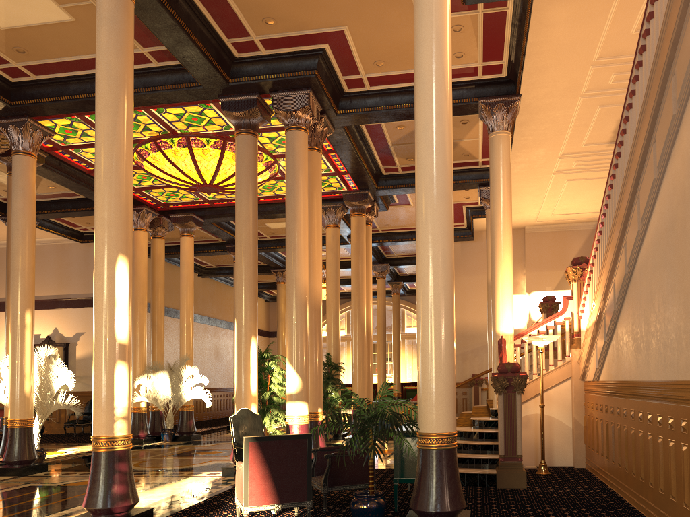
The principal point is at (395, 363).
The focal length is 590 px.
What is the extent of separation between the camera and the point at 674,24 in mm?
4575

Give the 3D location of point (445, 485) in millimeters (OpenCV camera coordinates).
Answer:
(488, 1078, 5135)

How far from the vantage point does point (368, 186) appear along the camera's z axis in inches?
530

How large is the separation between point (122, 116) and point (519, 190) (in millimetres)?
11341

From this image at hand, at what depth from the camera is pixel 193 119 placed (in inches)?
413

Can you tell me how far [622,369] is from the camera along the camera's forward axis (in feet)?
21.9

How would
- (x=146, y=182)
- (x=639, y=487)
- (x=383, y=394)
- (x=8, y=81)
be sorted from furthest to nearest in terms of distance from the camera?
(x=146, y=182) → (x=8, y=81) → (x=639, y=487) → (x=383, y=394)

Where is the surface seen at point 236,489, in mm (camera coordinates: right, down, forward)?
(-1488, 1235, 5692)

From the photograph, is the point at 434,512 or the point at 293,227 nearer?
the point at 434,512

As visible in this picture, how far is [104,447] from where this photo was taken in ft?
18.5

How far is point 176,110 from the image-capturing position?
1013cm

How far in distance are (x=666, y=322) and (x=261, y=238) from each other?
16.0 meters

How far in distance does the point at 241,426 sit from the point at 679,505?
199 inches

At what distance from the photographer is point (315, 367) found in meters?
9.77

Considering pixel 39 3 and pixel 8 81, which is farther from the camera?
pixel 8 81

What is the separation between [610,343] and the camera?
7.27 metres

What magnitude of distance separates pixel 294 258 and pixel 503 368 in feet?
12.1

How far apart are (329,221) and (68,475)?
837 cm

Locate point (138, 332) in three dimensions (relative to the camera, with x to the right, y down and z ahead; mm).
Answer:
(-6283, -743, 14542)

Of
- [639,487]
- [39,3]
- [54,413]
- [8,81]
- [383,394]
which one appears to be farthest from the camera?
[54,413]

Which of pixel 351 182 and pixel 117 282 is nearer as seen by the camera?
pixel 117 282

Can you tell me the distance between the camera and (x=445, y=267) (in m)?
5.25

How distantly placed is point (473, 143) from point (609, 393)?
673cm
